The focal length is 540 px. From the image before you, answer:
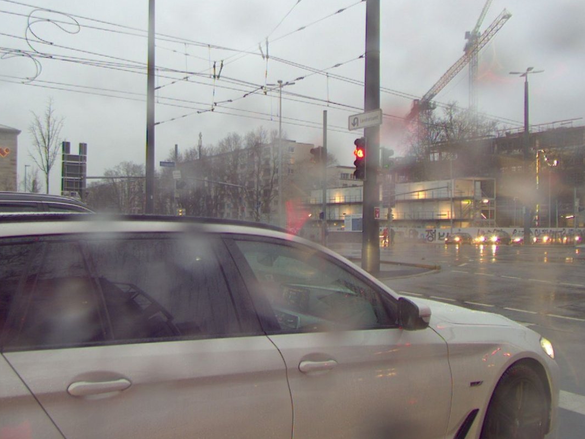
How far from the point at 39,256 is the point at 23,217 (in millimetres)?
154

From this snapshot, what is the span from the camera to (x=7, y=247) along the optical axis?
6.34 feet

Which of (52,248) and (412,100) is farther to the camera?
(412,100)

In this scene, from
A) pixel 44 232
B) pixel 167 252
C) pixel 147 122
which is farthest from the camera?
pixel 147 122

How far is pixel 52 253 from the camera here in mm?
1971

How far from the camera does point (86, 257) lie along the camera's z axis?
2.03 m

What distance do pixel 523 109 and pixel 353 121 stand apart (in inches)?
1570

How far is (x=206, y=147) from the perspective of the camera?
23125 mm

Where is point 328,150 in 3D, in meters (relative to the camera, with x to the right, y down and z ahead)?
(0.97, -1.85, 15.56)

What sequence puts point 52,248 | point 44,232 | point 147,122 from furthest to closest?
1. point 147,122
2. point 52,248
3. point 44,232

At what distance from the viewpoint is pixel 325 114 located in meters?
15.4

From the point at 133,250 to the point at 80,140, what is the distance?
41931mm

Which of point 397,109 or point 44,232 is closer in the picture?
point 44,232

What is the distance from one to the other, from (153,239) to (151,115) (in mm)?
21359

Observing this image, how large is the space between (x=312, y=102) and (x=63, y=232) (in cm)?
1382

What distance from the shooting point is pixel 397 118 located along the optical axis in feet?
48.9

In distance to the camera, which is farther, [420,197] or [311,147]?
[420,197]

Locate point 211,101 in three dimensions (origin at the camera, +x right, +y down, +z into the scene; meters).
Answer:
(-3.16, -4.45, 20.89)

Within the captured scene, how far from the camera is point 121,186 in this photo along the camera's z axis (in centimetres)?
221

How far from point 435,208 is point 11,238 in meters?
81.7

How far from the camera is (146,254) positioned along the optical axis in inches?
87.3

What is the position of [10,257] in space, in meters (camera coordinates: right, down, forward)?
(-1.02, 0.14, 1.83)

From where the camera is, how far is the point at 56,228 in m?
1.93
